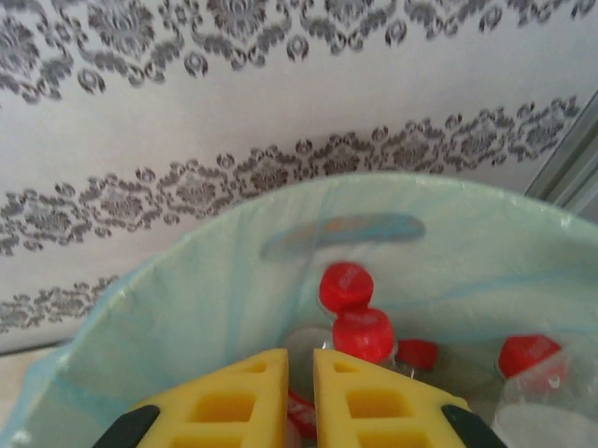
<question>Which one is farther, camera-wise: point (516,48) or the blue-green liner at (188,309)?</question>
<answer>point (516,48)</answer>
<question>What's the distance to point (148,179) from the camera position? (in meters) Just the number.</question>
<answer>0.28</answer>
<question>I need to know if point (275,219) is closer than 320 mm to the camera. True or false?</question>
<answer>True.</answer>
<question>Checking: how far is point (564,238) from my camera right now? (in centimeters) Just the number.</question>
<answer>15</answer>
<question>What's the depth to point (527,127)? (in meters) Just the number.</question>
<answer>0.30</answer>
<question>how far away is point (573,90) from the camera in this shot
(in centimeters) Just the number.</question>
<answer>28</answer>
